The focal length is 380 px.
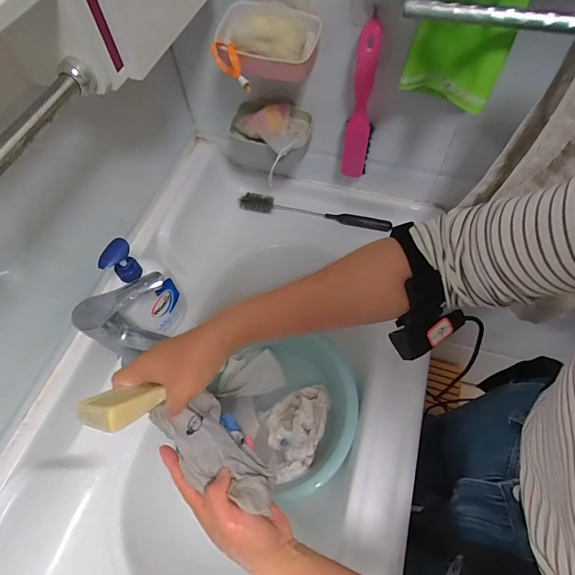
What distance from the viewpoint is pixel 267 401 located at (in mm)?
648

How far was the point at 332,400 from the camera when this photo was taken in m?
0.623

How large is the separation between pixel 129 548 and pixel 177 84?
2.209 ft

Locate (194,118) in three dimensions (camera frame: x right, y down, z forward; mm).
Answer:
(-167, -302, 683)

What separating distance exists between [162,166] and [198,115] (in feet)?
0.369

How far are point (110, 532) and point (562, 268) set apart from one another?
1.875 ft

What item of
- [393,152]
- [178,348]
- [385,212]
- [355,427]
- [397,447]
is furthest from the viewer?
[385,212]

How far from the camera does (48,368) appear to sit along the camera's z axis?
0.508 meters

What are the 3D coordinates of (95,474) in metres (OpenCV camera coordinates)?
(-0.255, 0.249, 0.505)

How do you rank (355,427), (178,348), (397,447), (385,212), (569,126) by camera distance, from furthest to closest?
(385,212), (355,427), (397,447), (569,126), (178,348)

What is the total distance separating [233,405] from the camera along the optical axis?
631 millimetres

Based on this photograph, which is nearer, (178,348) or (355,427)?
(178,348)

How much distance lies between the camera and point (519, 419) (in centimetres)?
39.8

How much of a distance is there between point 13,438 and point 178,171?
0.470 meters

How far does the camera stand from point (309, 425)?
0.609 m

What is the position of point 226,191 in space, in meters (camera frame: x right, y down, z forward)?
(-0.118, -0.186, 0.735)

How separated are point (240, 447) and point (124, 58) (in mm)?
393

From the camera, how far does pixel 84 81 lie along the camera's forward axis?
342 mm

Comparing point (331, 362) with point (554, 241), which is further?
point (331, 362)

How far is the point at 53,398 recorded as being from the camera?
1.659 ft

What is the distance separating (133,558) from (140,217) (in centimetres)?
48.3

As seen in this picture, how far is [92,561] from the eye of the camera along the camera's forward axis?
0.471 meters

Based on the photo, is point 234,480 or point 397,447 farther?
point 397,447
